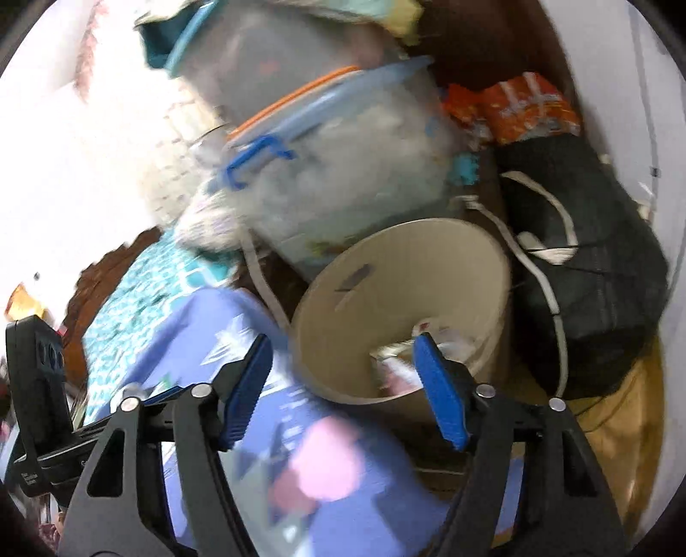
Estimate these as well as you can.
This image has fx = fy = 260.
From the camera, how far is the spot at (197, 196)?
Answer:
About 0.667 meters from the camera.
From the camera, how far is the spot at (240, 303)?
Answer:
About 0.429 meters from the camera.
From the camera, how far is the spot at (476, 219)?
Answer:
About 0.560 meters from the camera.
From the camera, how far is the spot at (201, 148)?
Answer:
About 0.420 meters from the camera.
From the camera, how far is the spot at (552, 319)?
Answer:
About 0.323 meters from the camera.
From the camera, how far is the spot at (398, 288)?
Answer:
About 0.350 meters from the camera.
